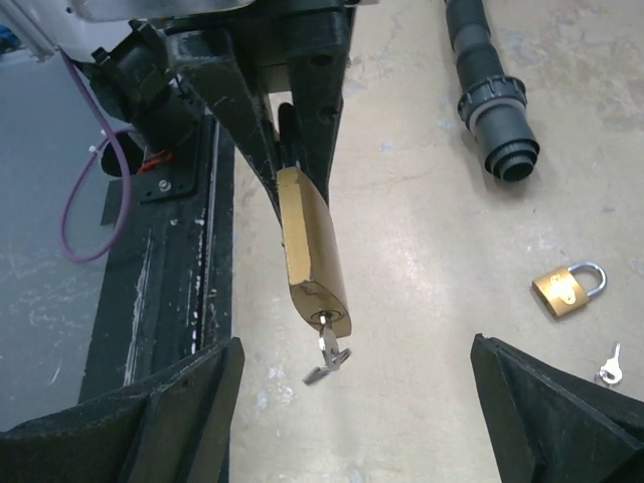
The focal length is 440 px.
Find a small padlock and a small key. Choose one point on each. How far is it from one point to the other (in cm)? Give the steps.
Small padlock: pixel (558, 289), depth ≈ 36.6 cm
Small key: pixel (609, 371), depth ≈ 33.6 cm
Gap across the image ≈ 6.7 cm
Depth gap = 36.6 - 33.6 = 3.0 cm
Distance = √(gap across the image² + depth gap²) = √(6.7² + 3.0²) = 7.3 cm
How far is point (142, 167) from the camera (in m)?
0.530
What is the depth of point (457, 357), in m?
0.366
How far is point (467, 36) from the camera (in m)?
0.486
